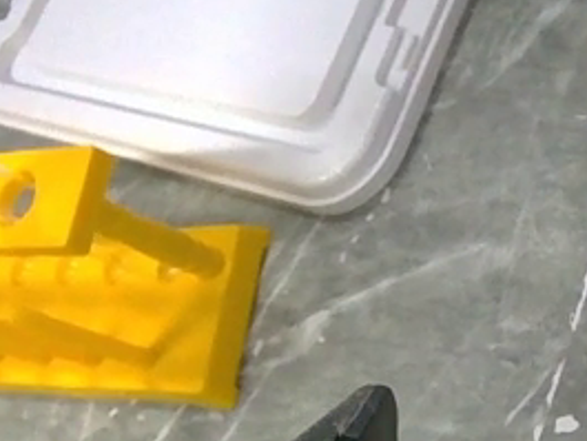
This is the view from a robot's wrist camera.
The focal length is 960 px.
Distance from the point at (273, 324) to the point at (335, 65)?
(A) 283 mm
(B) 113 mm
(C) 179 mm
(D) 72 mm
(B) 113 mm
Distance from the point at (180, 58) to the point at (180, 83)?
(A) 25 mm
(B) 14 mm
(B) 14 mm
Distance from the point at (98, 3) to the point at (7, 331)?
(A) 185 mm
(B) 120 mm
(A) 185 mm
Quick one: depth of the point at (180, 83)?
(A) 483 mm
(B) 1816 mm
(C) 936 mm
(A) 483 mm
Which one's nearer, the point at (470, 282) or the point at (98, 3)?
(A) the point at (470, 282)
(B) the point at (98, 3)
(A) the point at (470, 282)
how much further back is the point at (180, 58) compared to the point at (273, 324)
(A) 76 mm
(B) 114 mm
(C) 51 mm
(A) 76 mm
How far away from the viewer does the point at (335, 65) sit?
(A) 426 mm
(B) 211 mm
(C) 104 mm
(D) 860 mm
(A) 426 mm
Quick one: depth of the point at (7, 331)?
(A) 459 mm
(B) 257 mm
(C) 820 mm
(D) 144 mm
(A) 459 mm
